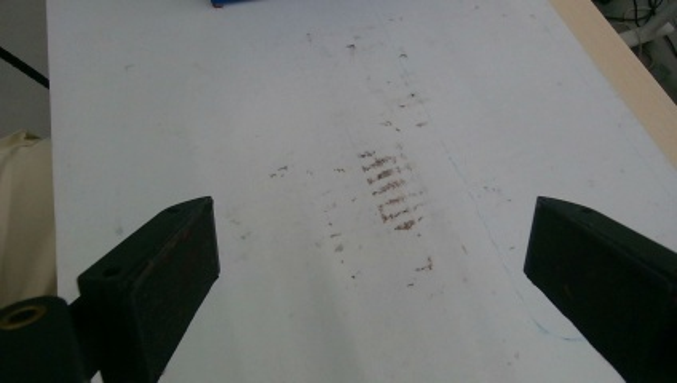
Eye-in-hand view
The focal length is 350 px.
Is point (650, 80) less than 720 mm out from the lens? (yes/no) yes
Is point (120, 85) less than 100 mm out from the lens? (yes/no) no
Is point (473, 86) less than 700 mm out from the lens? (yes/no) yes
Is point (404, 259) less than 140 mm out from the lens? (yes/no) no
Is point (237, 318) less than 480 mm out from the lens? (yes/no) yes
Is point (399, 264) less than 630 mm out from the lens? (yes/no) yes
